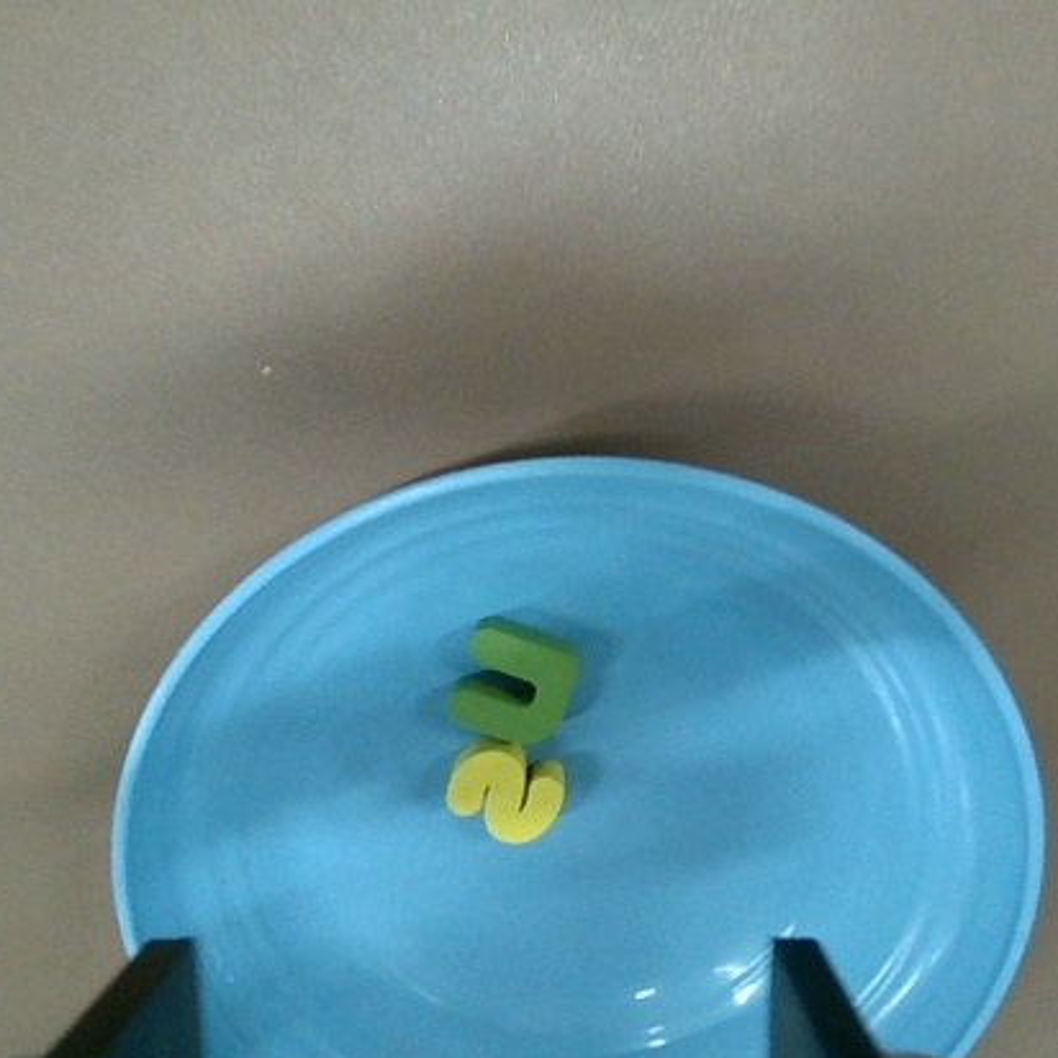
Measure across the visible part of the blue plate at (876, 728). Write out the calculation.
Actual size ≈ 19.0 cm
Edge pixels: (114, 824), (1043, 824)
Apparent size = 1043 - 114 = 929 px
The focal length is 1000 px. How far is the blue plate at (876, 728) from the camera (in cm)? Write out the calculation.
Distance = focal length · actual size / apparent size = 1000 · 19.0 / 929 = 20.5 cm
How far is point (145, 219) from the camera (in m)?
0.18
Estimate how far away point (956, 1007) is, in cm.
22.7
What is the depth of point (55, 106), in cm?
17.8
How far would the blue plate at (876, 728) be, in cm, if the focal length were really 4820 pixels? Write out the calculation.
Distance = focal length · actual size / apparent size = 4820 · 19.0 / 929 = 98.6 cm
